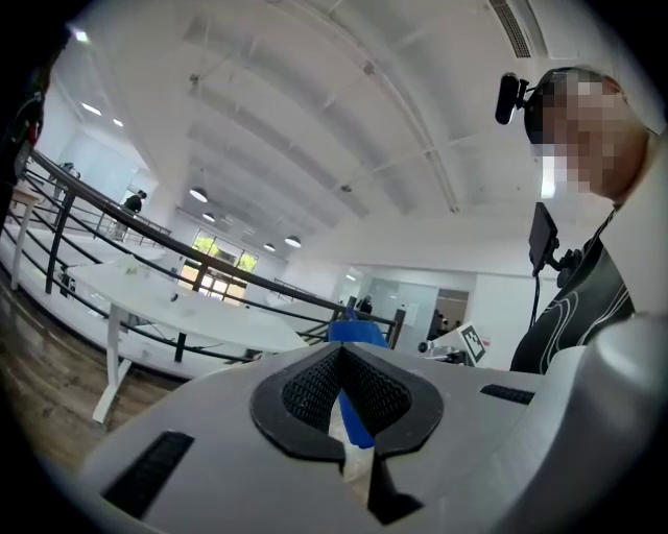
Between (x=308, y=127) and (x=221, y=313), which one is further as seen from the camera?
(x=308, y=127)

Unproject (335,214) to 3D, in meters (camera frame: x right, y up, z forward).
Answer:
(-0.089, 1.722, 5.005)

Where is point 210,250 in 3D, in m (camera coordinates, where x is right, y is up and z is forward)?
(-5.578, 0.705, 5.784)

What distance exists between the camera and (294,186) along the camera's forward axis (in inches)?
165.06

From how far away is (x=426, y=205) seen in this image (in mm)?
3285

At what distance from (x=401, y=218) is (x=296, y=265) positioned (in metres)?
4.573

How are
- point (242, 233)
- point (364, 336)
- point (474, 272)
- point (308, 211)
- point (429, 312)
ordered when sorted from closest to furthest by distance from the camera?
point (364, 336)
point (474, 272)
point (429, 312)
point (308, 211)
point (242, 233)

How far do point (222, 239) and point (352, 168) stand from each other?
6.309 meters

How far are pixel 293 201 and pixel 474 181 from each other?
4782 mm

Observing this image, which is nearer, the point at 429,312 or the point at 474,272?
the point at 474,272

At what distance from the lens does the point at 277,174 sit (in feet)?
12.820

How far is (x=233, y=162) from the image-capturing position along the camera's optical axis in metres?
3.615

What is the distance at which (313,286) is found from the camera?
5459 mm

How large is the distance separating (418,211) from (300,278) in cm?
467.3

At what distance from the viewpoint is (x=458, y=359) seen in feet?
0.526

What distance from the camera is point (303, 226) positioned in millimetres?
6061

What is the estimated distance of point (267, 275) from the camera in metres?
6.907

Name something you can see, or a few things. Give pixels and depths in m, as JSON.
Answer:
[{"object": "blue cloth", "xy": [355, 335], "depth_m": 0.170}]
